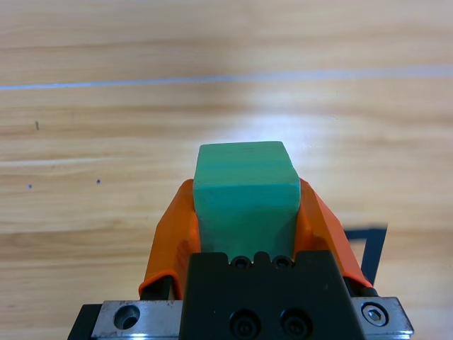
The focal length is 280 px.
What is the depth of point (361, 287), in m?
0.086
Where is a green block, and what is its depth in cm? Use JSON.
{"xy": [245, 182], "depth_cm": 10.9}
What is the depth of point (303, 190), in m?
0.125
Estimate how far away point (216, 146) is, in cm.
13.7
